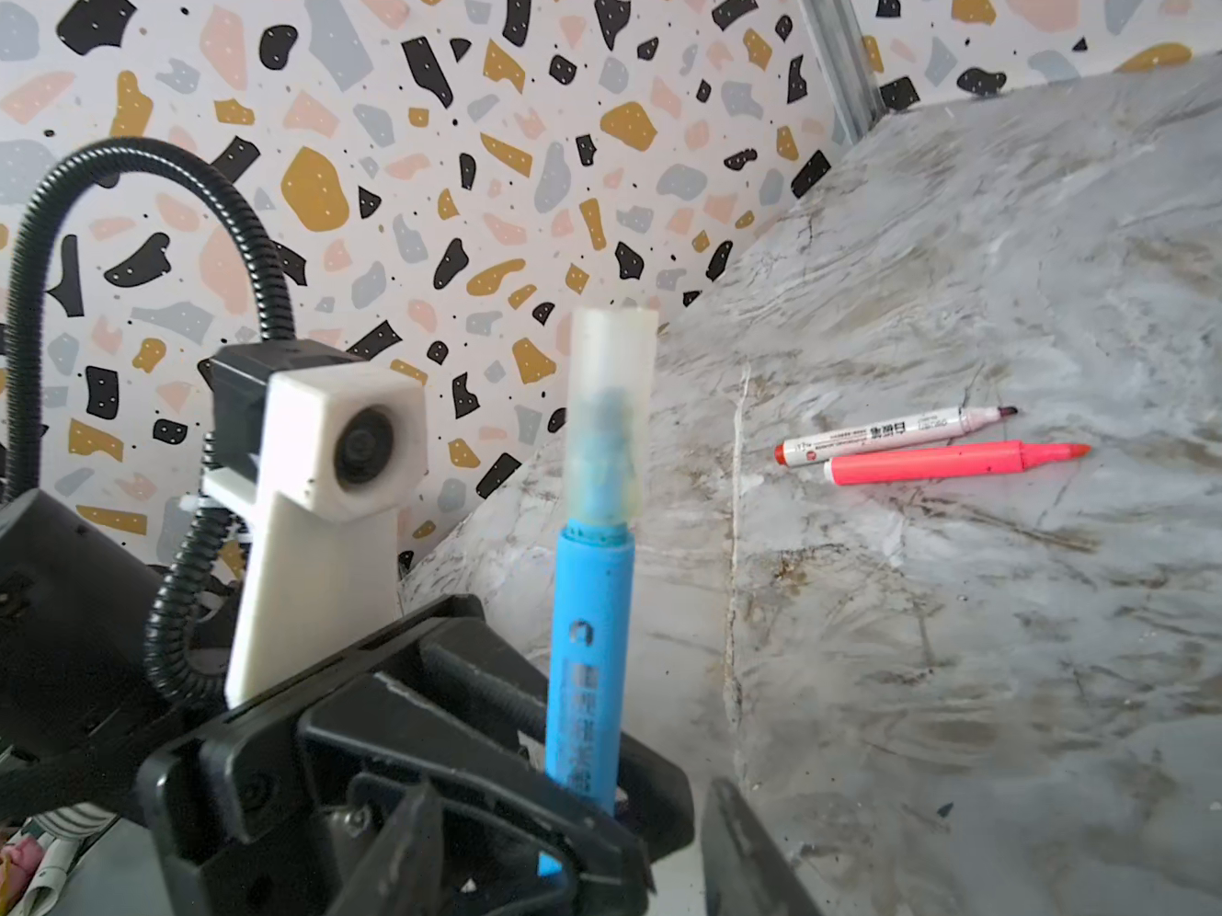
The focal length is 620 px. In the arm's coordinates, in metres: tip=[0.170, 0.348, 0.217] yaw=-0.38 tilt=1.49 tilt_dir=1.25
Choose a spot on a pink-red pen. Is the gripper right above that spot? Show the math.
Pink-red pen: pixel (1010, 456)
Going straight down, the gripper lands at: (650, 891)
Gap right in the picture ≈ 0.147 m
Gap up in the picture ≈ 0.206 m
Picture right, in the arm's axes = (cos(yaw), sin(yaw)) = (cos(-0.38), sin(-0.38)) = (0.929, -0.371)
Picture up, in the arm's axes = (-sin(yaw), cos(yaw)) = (0.371, 0.929)
Move = gap right · picture right + gap up · picture up = 0.147 · (0.929, -0.371) + 0.206 · (0.371, 0.929) = (0.213, 0.137) m
Goal = tip + move = (0.170, 0.348) + (0.213, 0.137) = (0.383, 0.485) m
Distance to move = √(0.213² + 0.137²) = 0.253 m
Lined up (within 0.02 m)? 0.253 ≥ 0.02, so no
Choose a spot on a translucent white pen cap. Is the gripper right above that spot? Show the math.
Translucent white pen cap: pixel (611, 334)
Going straight down, the gripper lands at: (650, 891)
Gap right in the picture ≈ 0.037 m, ignoring height (the point only appears left of the landing spot because of the viewpoint)
Gap up in the picture ≈ 0.044 m
Picture right, in the arm's axes = (cos(yaw), sin(yaw)) = (cos(-0.38), sin(-0.38)) = (0.929, -0.371)
Picture up, in the arm's axes = (-sin(yaw), cos(yaw)) = (0.371, 0.929)
Move = gap right · picture right + gap up · picture up = 0.037 · (0.929, -0.371) + 0.044 · (0.371, 0.929) = (0.051, 0.027) m
Goal = tip + move = (0.170, 0.348) + (0.051, 0.027) = (0.221, 0.375) m
Distance to move = √(0.051² + 0.027²) = 0.058 m
Lined up (within 0.02 m)? 0.058 ≥ 0.02, so no
